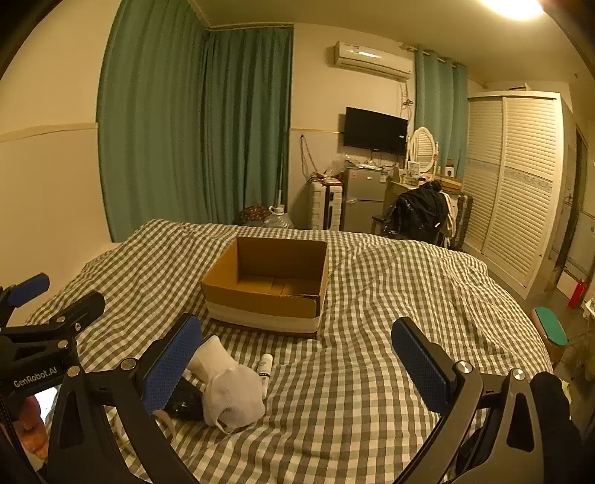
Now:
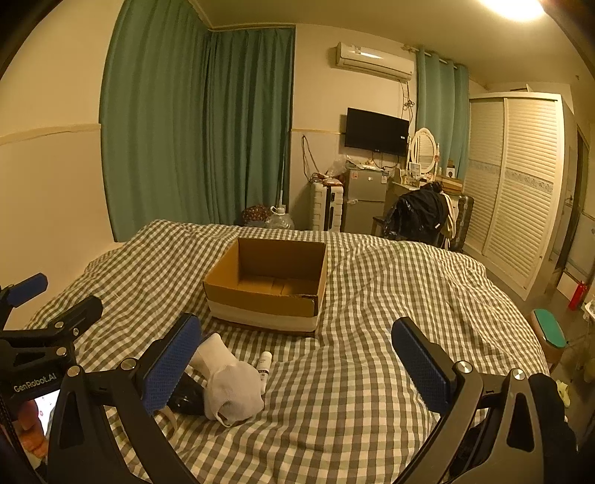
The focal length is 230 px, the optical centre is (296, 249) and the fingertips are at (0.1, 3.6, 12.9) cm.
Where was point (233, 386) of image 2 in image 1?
[232, 391]
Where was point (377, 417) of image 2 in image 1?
[385, 421]
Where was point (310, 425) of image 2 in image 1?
[315, 432]
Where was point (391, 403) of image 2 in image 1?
[399, 407]
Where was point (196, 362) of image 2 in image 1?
[194, 366]
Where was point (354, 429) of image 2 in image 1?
[361, 434]
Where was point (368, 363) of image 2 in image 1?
[373, 365]
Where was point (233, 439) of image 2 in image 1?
[234, 447]
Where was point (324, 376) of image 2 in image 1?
[327, 380]
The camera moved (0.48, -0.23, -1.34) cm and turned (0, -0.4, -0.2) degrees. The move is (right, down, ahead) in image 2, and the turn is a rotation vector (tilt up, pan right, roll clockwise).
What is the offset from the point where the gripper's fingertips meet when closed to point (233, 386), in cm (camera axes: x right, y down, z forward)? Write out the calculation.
Match in image 1: (232, 391)
Lens distortion: too large to triangulate
Depth ≈ 21.6 cm
Right of the camera ≈ -7.1 cm
Down from the camera ≈ 15.2 cm
Offset = (right, down, depth) − fingertips = (-7.1, 15.2, 21.6) − (0.1, 3.6, 12.9) = (-7.2, 11.6, 8.7) cm
If I closed now, would that point be between the fingertips? no
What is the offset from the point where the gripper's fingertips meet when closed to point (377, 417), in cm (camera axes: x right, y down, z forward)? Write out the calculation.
Match in image 1: (385, 421)
Lens distortion: too large to triangulate
Depth ≈ 18.7 cm
Right of the camera ≈ 8.6 cm
Down from the camera ≈ 17.9 cm
Offset = (right, down, depth) − fingertips = (8.6, 17.9, 18.7) − (0.1, 3.6, 12.9) = (8.5, 14.3, 5.8) cm
If I closed now, would that point be between the fingertips? no
